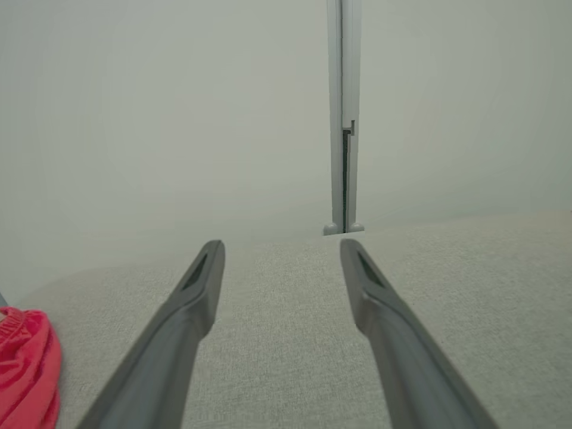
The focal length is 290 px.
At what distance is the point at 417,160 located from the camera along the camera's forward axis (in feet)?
2.408

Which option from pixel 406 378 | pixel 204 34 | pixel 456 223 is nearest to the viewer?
pixel 406 378

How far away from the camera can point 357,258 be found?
0.094 m

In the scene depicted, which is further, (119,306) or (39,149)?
(39,149)

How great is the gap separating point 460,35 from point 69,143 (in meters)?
0.905

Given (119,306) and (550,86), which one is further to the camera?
(550,86)

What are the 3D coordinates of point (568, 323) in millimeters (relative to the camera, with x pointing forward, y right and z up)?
(239, 248, -95)

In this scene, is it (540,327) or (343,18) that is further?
(343,18)

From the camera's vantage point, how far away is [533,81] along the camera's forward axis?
2.223ft

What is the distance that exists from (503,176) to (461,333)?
707mm

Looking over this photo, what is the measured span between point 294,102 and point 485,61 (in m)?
0.446

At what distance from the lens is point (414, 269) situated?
0.342 meters

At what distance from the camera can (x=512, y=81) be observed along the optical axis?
67.5 centimetres

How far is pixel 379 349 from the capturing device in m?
0.071

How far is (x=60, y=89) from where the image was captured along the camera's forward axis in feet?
2.022

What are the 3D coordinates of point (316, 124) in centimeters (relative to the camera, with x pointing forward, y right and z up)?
(69.9, 7.1, 21.2)

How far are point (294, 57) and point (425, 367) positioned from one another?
692 mm

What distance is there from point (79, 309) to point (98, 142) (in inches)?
18.11

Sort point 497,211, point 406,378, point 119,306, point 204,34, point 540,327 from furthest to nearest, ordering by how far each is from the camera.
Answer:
point 497,211 → point 204,34 → point 119,306 → point 540,327 → point 406,378

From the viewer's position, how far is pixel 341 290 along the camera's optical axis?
0.317m

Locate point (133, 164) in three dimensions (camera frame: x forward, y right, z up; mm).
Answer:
(692, -359, 117)

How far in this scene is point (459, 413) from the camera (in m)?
0.049

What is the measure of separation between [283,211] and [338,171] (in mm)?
175
